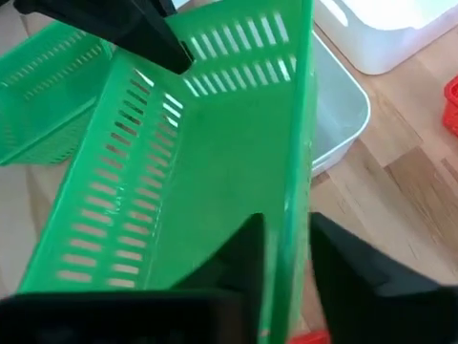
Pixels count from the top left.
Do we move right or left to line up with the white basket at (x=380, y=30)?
Right.

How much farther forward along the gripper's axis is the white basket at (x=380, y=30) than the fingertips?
15.7 centimetres.

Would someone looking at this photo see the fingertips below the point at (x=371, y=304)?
No.

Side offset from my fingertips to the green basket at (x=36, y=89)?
Left: 26.9 centimetres.

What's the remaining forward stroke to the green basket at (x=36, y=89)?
26.7 centimetres.

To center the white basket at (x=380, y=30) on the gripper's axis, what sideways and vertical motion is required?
Right: 7.8 centimetres; up: 7.4 centimetres.

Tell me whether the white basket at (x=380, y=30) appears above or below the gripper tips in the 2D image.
Above.

